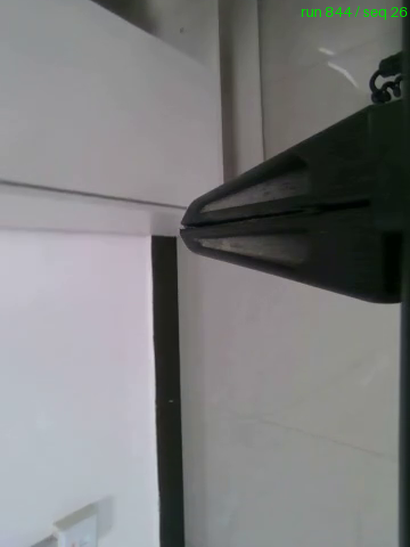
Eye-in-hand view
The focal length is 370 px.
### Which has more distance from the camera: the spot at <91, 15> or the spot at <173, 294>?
The spot at <173, 294> is further away.

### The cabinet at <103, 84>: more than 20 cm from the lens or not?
yes

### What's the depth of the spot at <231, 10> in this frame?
71 cm.

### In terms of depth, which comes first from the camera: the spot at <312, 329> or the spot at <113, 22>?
The spot at <113, 22> is in front.

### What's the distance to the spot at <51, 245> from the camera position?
Approximately 65 cm.

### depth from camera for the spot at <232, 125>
71 cm, roughly.

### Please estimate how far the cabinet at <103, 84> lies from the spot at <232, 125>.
Roughly 33 cm.

